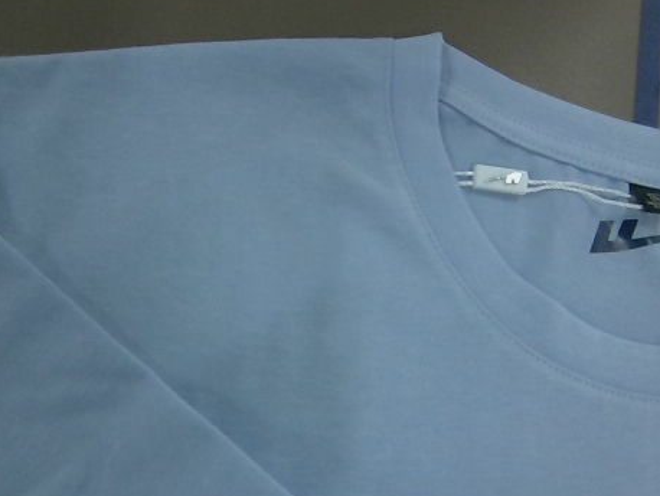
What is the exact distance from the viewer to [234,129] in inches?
8.43

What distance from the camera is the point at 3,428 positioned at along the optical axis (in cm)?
17.2

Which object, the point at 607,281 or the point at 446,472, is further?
the point at 607,281

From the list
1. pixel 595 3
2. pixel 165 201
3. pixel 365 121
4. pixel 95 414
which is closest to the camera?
pixel 95 414

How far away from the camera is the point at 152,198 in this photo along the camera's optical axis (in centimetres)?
20.1

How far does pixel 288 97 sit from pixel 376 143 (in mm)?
33

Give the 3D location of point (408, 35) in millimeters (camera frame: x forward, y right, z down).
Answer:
(240, 27, -75)

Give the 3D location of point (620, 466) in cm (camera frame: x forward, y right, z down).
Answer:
(20.8, 8.9, 6.7)

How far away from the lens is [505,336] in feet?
0.696

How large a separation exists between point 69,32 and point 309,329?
0.398 ft

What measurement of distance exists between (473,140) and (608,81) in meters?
0.062

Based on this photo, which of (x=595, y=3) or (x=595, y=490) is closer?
(x=595, y=490)

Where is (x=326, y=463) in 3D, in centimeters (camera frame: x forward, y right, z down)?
(18.8, -0.1, 6.1)

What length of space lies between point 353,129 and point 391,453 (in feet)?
0.340

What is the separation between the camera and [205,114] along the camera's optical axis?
0.700 feet

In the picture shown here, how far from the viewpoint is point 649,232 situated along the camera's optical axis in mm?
238

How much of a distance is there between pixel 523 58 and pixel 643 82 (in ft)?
0.158

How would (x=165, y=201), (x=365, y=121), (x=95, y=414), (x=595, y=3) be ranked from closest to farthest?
(x=95, y=414)
(x=165, y=201)
(x=365, y=121)
(x=595, y=3)

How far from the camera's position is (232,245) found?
0.662ft

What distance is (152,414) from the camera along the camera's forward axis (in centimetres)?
18.0

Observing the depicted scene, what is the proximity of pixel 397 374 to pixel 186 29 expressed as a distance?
0.131 metres

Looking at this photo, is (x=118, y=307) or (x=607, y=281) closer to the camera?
(x=118, y=307)

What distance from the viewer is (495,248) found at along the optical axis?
8.71 inches
